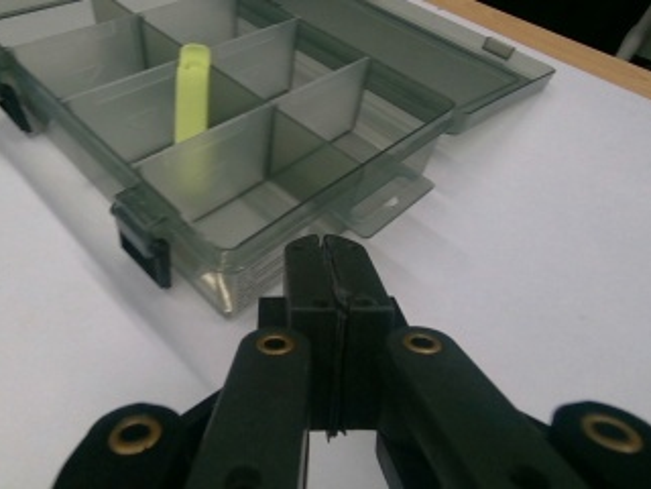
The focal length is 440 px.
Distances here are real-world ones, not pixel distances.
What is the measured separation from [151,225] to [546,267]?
163 mm

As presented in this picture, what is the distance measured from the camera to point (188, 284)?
0.162 metres

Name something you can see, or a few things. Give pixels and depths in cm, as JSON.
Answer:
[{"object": "stick", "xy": [192, 90], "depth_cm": 17.9}]

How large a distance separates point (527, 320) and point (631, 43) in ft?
5.063

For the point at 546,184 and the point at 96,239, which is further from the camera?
the point at 546,184

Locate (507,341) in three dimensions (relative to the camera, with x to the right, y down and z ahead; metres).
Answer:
(0.067, 0.036, 0.172)

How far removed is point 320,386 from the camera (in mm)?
80

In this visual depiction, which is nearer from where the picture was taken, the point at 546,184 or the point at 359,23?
the point at 546,184

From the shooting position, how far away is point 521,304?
184mm

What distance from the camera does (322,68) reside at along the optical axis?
23.4 centimetres

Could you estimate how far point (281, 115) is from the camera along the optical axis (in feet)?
0.570

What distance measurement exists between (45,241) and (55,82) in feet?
0.274

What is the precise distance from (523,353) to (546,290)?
35 mm

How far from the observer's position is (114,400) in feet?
0.435

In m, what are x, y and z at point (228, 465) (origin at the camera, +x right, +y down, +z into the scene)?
(-0.011, 0.025, 0.048)

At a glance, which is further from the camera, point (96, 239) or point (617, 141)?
point (617, 141)

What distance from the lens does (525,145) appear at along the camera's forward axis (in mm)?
256

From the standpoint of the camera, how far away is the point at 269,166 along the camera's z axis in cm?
19.9
